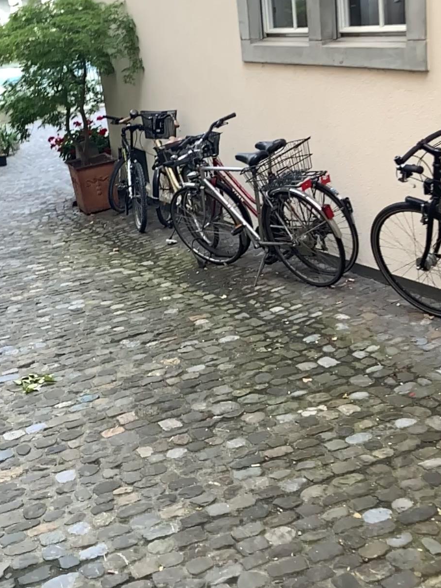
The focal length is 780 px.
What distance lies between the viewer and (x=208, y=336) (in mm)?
4471

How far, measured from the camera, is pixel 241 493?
2843 mm

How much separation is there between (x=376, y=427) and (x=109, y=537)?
117 cm

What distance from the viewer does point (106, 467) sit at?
3142mm

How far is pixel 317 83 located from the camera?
488 centimetres

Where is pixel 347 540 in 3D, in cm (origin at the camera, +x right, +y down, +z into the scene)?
(39, 77, 251)

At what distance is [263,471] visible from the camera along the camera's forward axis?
2976 millimetres

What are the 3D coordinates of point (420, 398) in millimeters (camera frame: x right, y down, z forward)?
(857, 444, 3413)

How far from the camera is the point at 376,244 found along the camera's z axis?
480cm

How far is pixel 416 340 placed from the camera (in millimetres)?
4020

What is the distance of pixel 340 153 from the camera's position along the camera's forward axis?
488cm

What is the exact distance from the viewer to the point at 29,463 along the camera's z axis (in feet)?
10.6

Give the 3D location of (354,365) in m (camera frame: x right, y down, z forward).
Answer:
(0.65, 0.34, 3.84)
